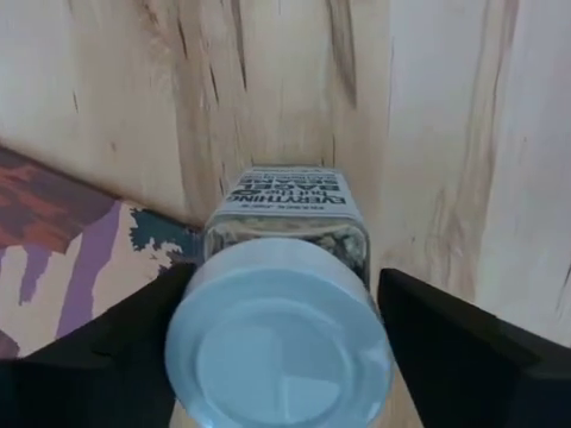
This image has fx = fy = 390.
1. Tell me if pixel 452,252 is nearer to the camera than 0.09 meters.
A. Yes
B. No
B
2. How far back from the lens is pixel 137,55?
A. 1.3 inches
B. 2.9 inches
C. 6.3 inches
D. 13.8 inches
C
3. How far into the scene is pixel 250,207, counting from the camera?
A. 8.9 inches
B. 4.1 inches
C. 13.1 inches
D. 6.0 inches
B
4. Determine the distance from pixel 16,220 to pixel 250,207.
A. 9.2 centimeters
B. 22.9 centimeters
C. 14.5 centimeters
C
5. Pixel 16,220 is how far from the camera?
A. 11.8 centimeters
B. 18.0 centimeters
B
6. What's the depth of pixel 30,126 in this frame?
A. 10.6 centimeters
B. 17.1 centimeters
B
